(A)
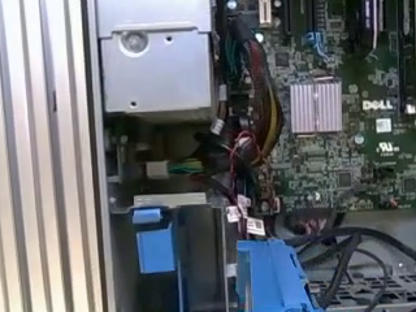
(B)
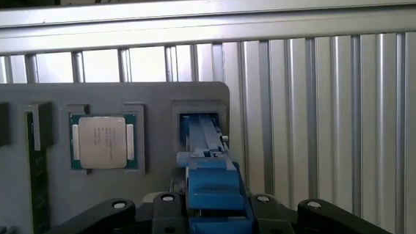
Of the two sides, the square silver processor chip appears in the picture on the left.
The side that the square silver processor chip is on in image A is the right.
